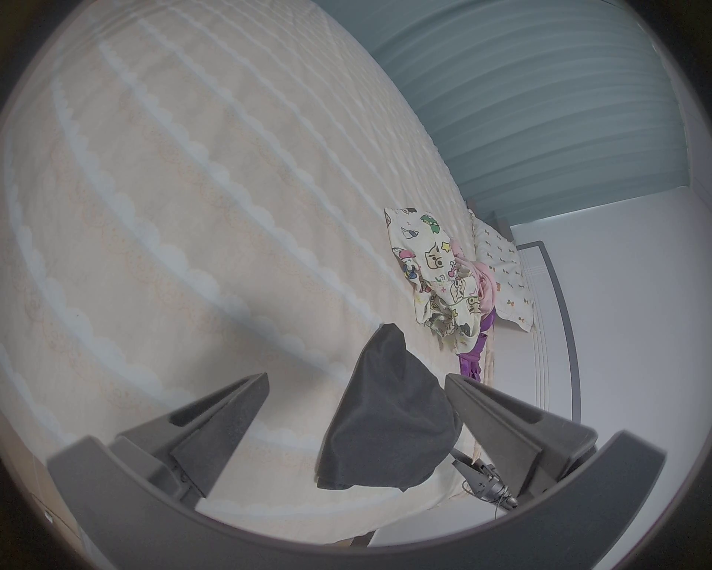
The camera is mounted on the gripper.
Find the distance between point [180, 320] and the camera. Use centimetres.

Maybe 9.9 cm.

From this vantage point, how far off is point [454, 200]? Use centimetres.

79.5 cm or so.

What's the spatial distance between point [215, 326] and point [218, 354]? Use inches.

roughly 0.8 in

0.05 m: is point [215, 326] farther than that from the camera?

yes

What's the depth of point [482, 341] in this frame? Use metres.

About 0.496 m from the camera.

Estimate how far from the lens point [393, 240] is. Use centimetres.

Approximately 30.0 cm.

